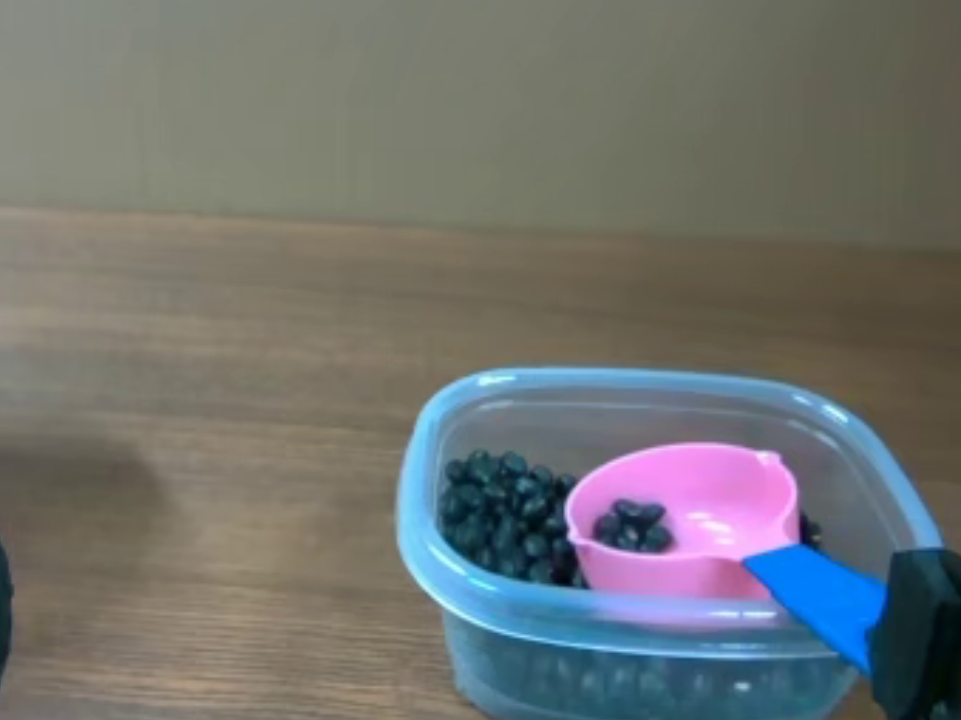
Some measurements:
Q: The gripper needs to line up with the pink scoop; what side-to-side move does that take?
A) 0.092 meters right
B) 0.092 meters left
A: A
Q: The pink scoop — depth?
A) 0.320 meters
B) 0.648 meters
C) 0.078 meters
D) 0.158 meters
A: A
